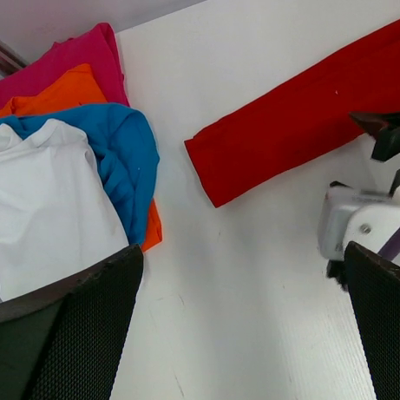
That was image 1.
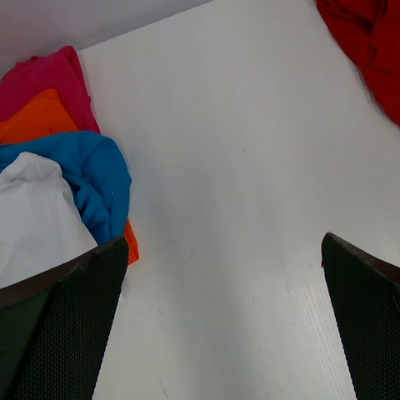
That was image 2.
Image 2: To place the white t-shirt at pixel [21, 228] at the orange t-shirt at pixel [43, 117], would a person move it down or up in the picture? Up
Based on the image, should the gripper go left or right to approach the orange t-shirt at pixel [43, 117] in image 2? Left
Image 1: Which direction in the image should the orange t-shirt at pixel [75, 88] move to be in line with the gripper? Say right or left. Right
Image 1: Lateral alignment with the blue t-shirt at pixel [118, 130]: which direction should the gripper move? Left
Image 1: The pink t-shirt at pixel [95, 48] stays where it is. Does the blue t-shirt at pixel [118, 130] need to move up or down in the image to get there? Up
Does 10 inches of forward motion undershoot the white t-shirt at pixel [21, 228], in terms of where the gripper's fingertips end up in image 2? Nope
